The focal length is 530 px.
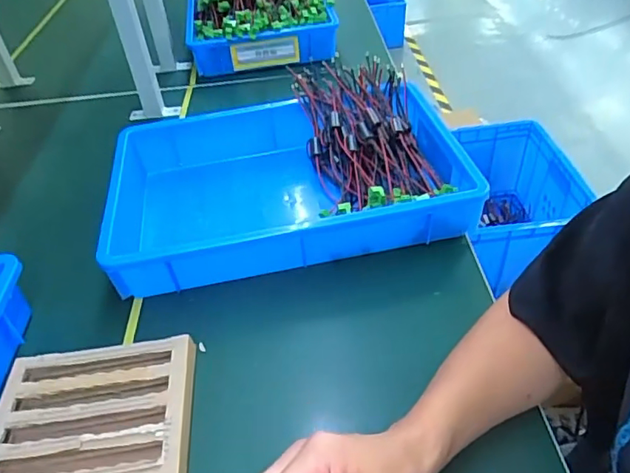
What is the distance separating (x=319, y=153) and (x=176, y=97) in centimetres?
37.2

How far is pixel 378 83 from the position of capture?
743 millimetres

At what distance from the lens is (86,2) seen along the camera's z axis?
2.855 ft

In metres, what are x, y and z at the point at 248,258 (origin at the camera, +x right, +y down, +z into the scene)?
(-0.072, 0.024, 0.573)

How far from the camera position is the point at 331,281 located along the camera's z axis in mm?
596

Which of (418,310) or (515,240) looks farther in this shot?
(515,240)

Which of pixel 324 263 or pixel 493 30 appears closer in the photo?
pixel 324 263

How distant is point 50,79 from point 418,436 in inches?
36.67

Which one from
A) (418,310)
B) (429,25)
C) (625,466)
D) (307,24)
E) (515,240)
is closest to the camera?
(625,466)

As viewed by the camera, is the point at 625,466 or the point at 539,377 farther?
the point at 539,377

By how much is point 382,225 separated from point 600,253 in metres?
0.230

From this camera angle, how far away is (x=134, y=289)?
1.891ft

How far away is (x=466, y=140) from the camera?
4.113 feet

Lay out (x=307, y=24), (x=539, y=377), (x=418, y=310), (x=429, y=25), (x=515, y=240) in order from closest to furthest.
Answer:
1. (x=539, y=377)
2. (x=418, y=310)
3. (x=307, y=24)
4. (x=515, y=240)
5. (x=429, y=25)

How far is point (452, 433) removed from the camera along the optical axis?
1.256 ft

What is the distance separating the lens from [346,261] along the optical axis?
1.999ft

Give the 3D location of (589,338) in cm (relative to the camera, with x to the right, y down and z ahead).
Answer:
(20.9, 7.7, 40.2)

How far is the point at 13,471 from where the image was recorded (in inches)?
17.28

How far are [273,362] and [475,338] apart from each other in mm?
196

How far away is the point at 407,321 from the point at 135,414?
279mm

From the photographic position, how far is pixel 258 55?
3.059 feet

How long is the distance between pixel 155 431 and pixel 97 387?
3.13 inches

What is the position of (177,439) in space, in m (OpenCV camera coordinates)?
(-0.118, 0.173, 0.451)
